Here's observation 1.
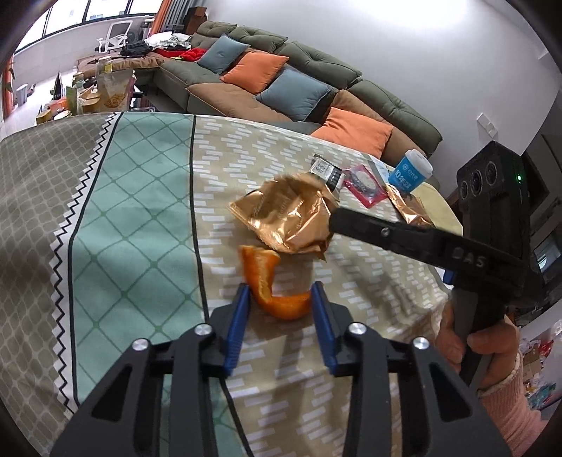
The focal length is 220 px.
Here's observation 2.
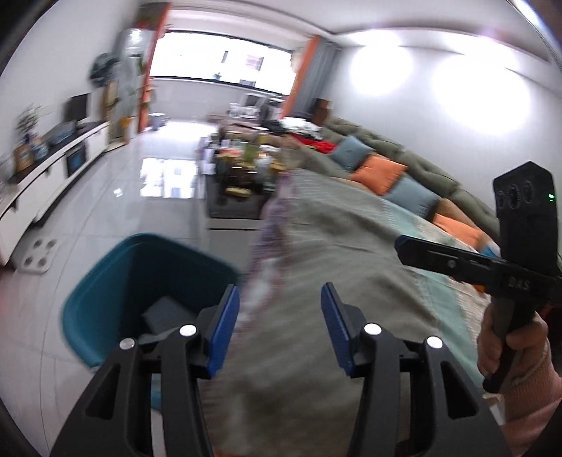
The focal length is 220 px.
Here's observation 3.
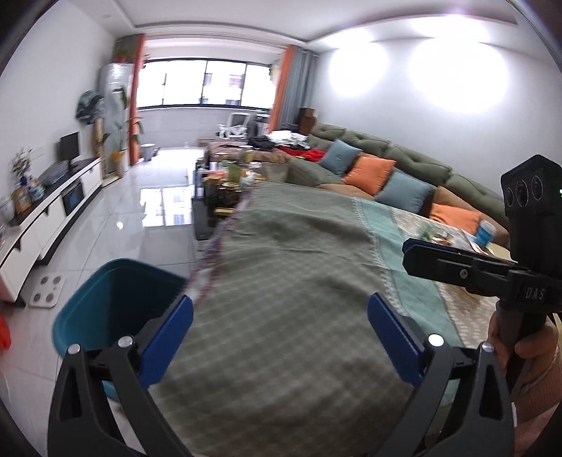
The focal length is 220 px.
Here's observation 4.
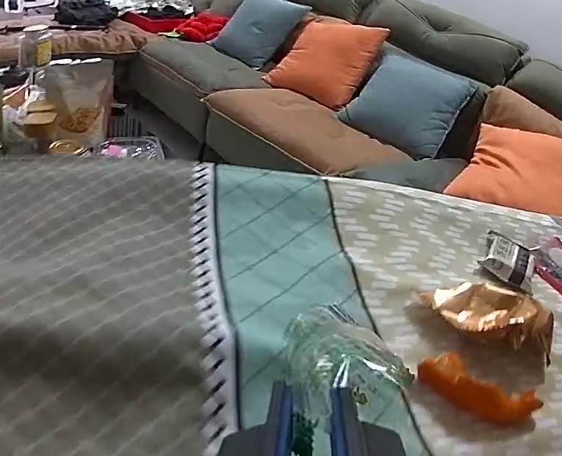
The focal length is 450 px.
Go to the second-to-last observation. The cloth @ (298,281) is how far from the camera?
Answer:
216 mm, roughly.
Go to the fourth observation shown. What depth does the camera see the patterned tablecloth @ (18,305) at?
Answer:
Maybe 172 mm.
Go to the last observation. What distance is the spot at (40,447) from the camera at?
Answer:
That's 136 mm.
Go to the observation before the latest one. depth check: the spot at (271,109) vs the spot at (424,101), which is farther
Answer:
The spot at (271,109) is farther.
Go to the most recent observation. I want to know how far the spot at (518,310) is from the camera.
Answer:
I'd say 231 mm.
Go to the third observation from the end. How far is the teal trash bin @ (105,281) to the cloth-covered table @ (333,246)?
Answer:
About 297 mm.
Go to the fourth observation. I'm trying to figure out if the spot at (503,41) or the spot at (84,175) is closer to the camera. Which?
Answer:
The spot at (84,175) is closer to the camera.
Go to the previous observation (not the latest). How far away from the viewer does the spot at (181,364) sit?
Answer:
Its depth is about 120 mm.
